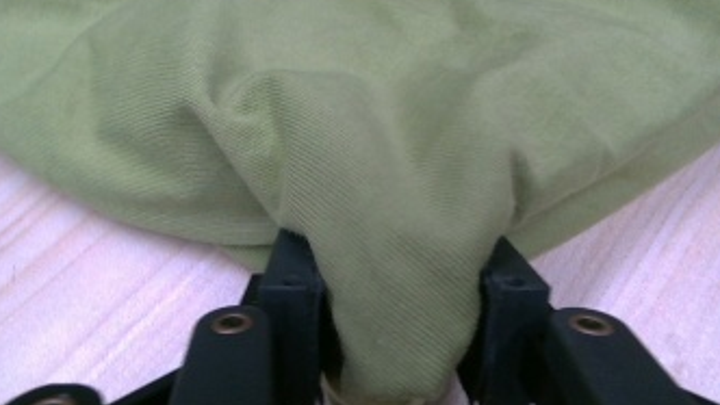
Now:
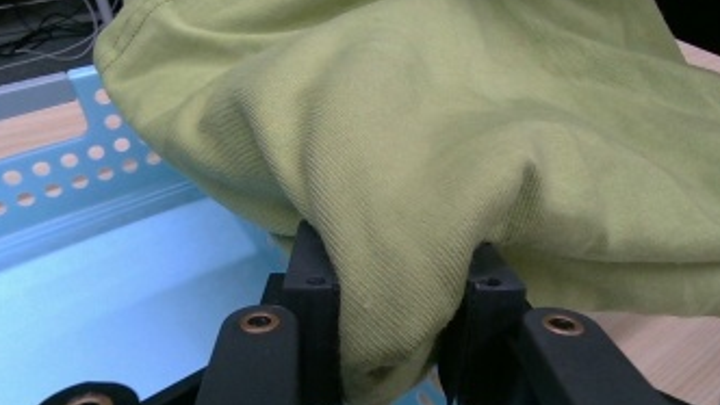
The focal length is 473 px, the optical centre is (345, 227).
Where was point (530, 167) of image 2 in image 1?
moved
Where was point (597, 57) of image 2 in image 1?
out of view
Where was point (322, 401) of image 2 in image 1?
on the gripper
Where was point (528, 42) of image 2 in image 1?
out of view
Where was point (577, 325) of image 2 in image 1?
on the gripper
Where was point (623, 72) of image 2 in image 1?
out of view
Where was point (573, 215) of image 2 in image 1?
moved
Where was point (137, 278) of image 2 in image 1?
out of view
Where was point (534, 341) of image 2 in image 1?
on the gripper
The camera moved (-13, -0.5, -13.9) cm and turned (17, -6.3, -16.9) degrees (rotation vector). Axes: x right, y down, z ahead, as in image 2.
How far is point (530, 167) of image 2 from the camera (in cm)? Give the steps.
Same point in image 1: it moved, so can't triangulate
Depth ≈ 9.3 cm
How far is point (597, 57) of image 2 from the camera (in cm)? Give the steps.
Same point in image 1: out of view, so can't triangulate
Depth ≈ 17.7 cm
